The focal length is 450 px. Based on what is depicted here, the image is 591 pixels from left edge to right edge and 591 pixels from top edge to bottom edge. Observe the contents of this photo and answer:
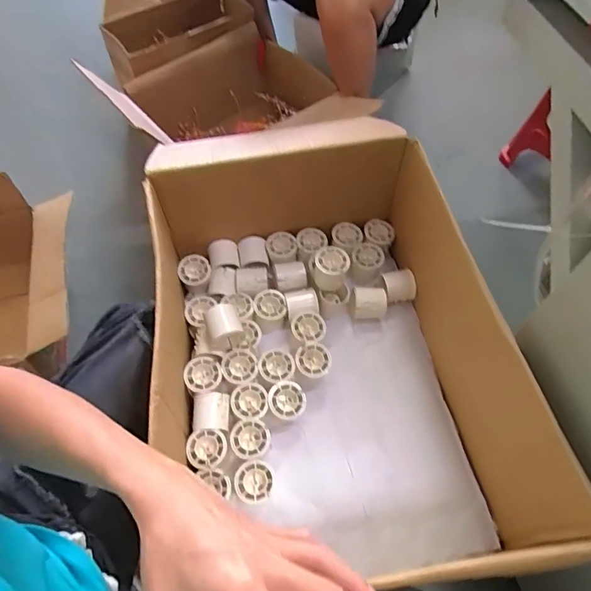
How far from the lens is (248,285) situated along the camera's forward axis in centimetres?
77.1

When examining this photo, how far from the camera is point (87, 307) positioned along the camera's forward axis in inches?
44.46

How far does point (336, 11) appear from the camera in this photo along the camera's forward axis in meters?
0.980

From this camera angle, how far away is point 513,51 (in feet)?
3.856

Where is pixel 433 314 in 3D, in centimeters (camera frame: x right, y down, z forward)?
(22.2, 3.1, 72.9)

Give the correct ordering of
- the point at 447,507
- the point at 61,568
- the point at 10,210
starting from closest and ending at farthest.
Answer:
1. the point at 61,568
2. the point at 447,507
3. the point at 10,210

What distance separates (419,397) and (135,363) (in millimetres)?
440

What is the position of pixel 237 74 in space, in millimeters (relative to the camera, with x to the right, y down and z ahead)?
(-155, -595, 1221)

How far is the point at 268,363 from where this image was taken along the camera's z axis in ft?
2.281

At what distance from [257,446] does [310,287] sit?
276mm

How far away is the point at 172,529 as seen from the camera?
0.942ft

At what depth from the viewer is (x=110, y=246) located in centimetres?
113.3

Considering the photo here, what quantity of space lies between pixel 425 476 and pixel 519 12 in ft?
3.697

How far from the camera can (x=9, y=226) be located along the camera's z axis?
1016mm

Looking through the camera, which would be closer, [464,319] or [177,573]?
[177,573]

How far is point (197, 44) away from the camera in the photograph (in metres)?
1.203

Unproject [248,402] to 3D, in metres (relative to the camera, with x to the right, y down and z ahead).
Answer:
(-0.070, 0.158, 0.673)

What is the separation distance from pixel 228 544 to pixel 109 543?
1.347 ft

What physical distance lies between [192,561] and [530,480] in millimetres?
488

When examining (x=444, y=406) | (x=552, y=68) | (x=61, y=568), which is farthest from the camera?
(x=552, y=68)

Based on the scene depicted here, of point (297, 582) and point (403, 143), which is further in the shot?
point (403, 143)

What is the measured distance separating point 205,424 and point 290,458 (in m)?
0.139

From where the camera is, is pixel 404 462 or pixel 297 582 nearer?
pixel 297 582
